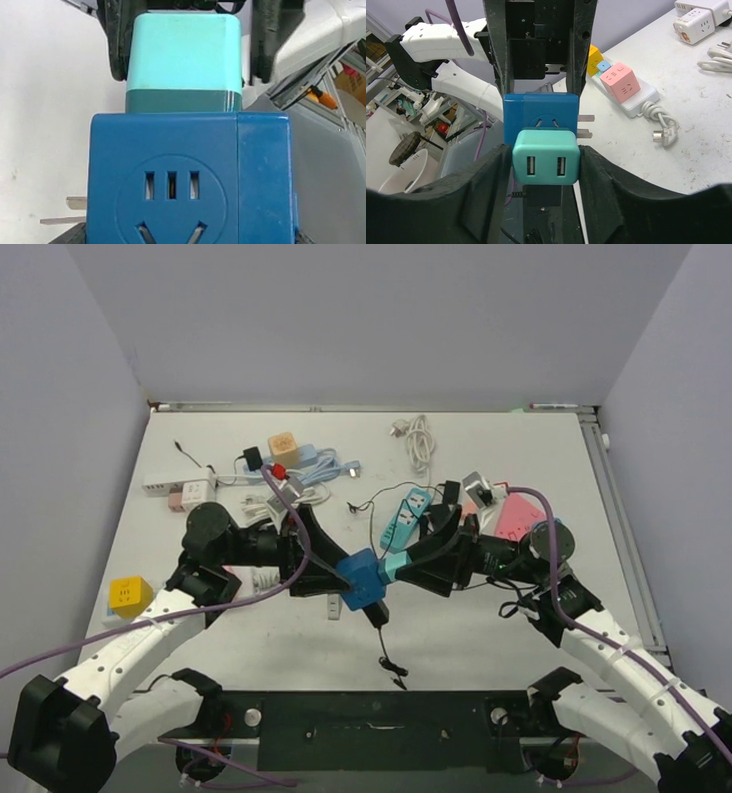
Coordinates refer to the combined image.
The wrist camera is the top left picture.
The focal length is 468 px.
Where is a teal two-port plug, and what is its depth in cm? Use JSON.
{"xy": [185, 64], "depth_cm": 16.4}
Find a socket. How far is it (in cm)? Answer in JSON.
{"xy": [192, 213], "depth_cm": 13.4}
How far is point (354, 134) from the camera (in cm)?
102.9
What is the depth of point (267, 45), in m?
0.172
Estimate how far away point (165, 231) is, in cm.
13.2
